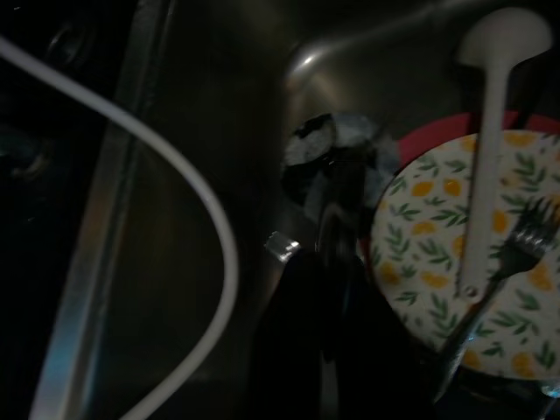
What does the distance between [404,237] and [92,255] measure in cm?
22.8

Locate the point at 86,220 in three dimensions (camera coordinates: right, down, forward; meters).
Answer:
(-0.134, 0.008, 0.239)

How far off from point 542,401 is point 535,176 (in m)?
0.151

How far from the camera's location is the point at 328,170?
0.301 metres

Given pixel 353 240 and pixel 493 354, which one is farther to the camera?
pixel 493 354

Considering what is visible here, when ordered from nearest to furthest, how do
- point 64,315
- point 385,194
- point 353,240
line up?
point 353,240 < point 64,315 < point 385,194

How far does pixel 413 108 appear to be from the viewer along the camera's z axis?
0.348 meters

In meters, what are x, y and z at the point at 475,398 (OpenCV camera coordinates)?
(0.131, 0.132, 0.245)

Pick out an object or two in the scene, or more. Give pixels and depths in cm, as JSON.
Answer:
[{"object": "plate", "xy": [437, 262], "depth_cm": 27.0}]

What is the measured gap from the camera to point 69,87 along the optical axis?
9.55 inches

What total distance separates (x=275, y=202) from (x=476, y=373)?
0.716ft

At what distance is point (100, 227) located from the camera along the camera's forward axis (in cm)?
23.8

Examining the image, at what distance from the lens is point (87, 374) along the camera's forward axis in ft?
0.721

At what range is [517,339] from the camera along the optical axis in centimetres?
23.5

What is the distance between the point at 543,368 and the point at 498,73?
0.696 feet

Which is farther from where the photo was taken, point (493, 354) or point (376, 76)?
point (376, 76)

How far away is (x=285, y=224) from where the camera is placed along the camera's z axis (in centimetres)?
35.2

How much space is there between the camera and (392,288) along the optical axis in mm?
275
